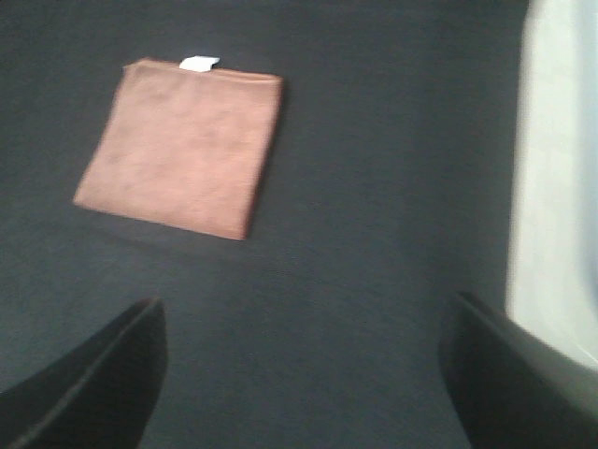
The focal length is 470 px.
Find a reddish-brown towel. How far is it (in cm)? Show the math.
Position in the image: (177, 163)
Opposite edges: (161, 223), (193, 71)
Span in pixels = sqrt((193 - 161)^2 + (223 - 71)^2) = 155 px
Real span: about 15.9 cm
Depth = focal length * real span / span in pixels = 470 * 15.9 / 155 = 48.2 cm
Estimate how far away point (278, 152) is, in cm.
45.3
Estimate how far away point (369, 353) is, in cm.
38.6
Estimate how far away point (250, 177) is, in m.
0.444
